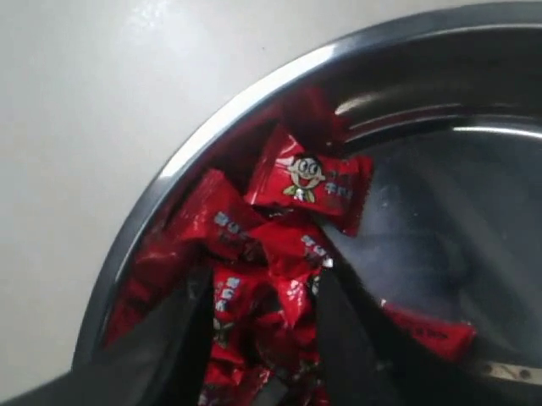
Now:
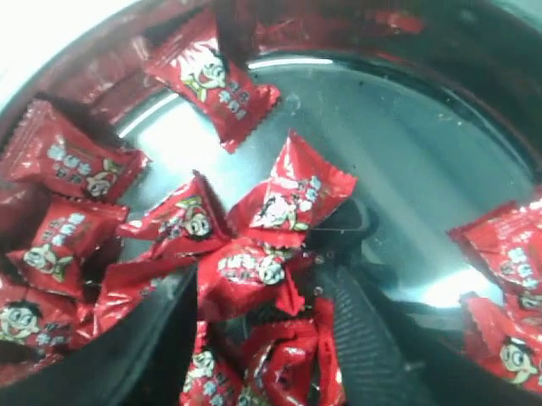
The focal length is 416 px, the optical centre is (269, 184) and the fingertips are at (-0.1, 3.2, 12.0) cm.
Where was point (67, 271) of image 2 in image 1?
[230, 337]
